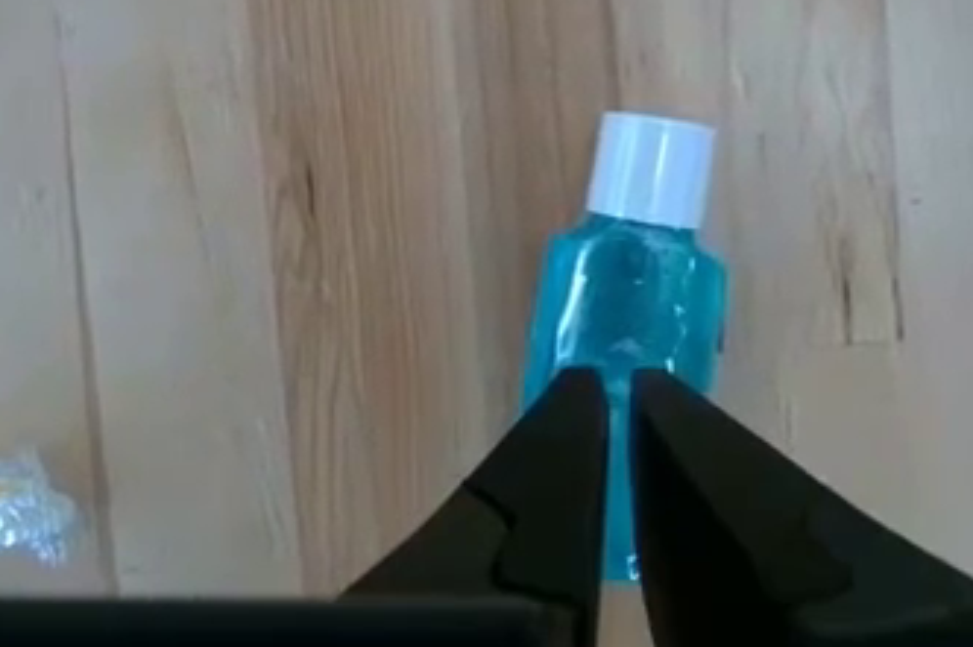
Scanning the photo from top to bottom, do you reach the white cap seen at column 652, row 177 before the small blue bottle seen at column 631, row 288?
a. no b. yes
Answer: b. yes
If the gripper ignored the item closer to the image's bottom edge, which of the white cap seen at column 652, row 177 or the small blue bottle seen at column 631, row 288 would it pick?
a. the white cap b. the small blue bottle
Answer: a. the white cap
